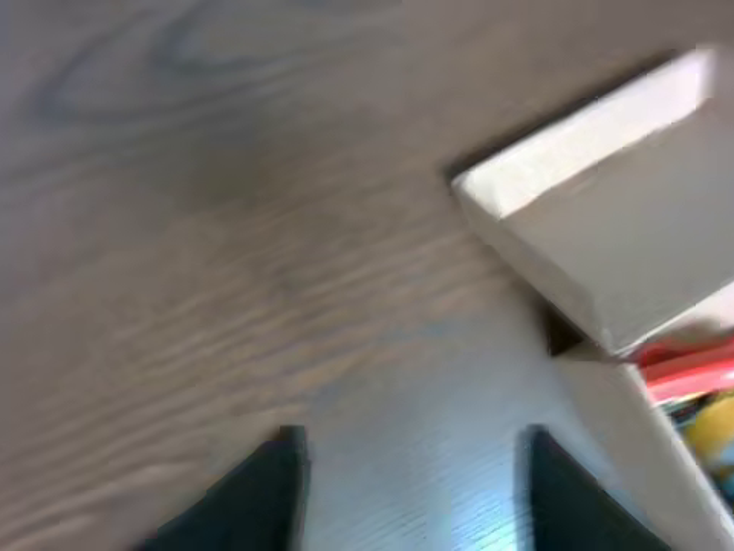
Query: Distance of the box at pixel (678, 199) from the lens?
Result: About 26.8 cm from the camera.
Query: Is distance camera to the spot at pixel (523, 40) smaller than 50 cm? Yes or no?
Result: Yes
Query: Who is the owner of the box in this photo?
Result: The photo cannot show that
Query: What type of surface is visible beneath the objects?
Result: A brown wood-grain surface
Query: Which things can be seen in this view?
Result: An open cardboard box holding red, yellow and blue items sits on a wood-grain surface, with two dark gripper fingertips at the bottom edge.
